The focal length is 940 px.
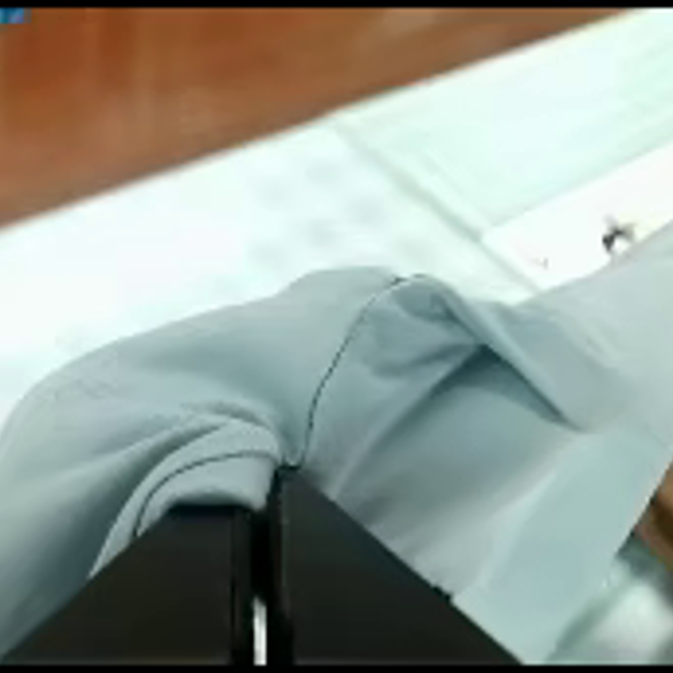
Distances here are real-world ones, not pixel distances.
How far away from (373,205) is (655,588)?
0.484 m

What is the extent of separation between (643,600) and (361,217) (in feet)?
1.557

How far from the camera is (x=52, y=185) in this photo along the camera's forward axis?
0.929 meters

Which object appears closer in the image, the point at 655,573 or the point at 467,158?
the point at 655,573

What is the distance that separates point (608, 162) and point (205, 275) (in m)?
0.587

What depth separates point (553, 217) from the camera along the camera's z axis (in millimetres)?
1111

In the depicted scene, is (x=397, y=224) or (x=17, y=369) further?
(x=397, y=224)

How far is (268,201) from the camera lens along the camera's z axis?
1002 mm

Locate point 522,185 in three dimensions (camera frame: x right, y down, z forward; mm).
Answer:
(220, -179, 1136)

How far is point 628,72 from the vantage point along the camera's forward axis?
4.556 ft

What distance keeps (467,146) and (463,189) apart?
87 millimetres

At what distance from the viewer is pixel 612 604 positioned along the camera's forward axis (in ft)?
2.564

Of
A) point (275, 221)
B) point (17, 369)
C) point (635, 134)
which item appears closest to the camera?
point (17, 369)

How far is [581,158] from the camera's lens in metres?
1.208

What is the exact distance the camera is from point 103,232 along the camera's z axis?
2.978 ft

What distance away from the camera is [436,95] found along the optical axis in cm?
121.8

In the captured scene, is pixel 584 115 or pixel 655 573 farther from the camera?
pixel 584 115

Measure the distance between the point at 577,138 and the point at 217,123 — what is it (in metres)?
0.477

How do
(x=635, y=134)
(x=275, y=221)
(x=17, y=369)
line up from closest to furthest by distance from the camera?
(x=17, y=369)
(x=275, y=221)
(x=635, y=134)

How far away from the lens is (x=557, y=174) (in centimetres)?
117.1

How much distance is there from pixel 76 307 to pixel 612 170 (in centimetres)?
71.3

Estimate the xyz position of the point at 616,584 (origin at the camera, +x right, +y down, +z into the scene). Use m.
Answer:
(0.232, 0.207, 0.796)

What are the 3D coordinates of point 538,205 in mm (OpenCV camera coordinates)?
(235, -153, 1118)
